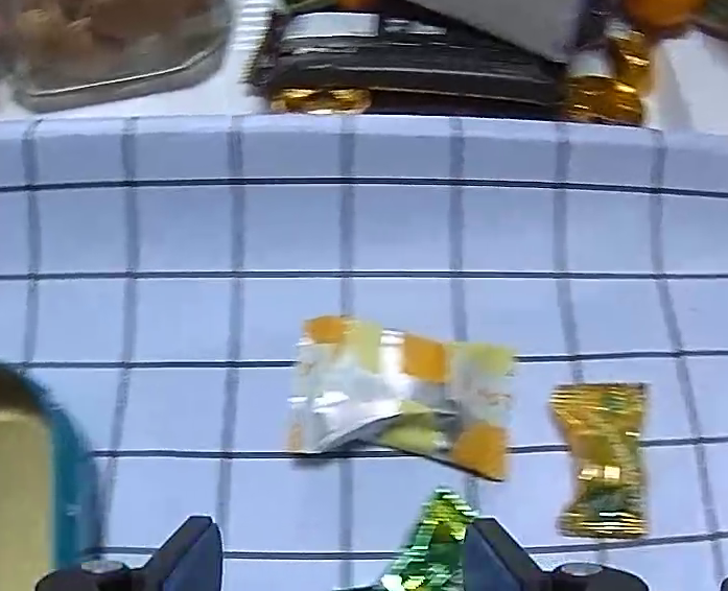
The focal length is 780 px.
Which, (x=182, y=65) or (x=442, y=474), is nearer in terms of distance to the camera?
(x=442, y=474)

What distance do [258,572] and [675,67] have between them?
0.938 ft

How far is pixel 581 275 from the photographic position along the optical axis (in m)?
0.293

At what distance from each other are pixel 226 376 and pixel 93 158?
0.323 ft

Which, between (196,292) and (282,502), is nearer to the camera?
(282,502)

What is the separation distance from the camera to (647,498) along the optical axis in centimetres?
24.2

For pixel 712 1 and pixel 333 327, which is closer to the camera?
pixel 333 327

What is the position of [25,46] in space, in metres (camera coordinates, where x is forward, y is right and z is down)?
(0.338, -0.162, -0.122)

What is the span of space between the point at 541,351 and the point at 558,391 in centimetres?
2.5

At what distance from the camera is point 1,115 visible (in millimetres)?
369

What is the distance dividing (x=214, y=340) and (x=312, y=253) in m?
0.049

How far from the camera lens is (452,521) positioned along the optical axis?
0.764 feet

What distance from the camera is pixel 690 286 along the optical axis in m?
0.290

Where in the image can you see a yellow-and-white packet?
[399, 395]

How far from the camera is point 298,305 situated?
0.288 m

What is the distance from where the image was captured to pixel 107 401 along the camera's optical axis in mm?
271

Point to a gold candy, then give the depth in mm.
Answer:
(603, 457), 236 mm

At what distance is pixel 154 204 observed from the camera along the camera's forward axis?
28.9 cm

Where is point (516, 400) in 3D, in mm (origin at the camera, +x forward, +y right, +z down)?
(266, 53, 36)
